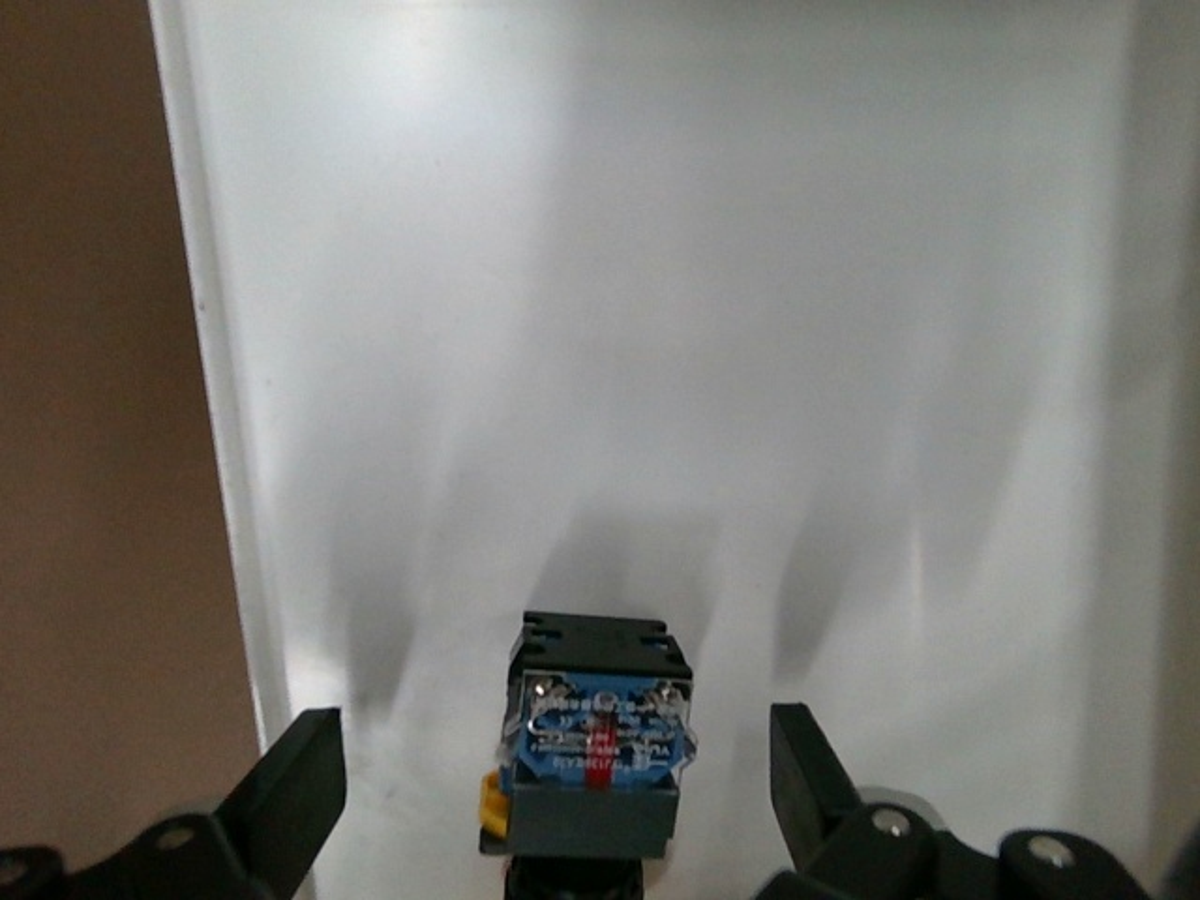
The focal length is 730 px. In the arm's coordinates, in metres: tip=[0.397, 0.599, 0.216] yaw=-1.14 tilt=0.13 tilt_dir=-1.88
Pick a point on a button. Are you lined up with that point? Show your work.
Button: at (597, 735)
Going straight down, the gripper lands at: (556, 717)
Gap right in the picture: about 0.007 m
Gap up in the picture: about 0.012 m (as if seen from straight overhead; perspective puts the point's pixel below the landing spot)
Picture right, in the arm's axes = (cos(yaw), sin(yaw)) = (cos(-1.14), sin(-1.14)) = (0.418, -0.909)
Picture up, in the arm's axes = (-sin(yaw), cos(yaw)) = (0.909, 0.418)
Move = gap right * picture right + gap up * picture up = 0.007 * (0.418, -0.909) + 0.012 * (0.909, 0.418) = (0.014, -0.001) m
Goal = tip + move = (0.397, 0.599) + (0.014, -0.001) = (0.411, 0.598) m
Length of the move = sqrt(0.014^2 + (-0.001)^2) = 0.014 m
Lined up (within 0.02 m)? 0.014 < 0.02, so yes
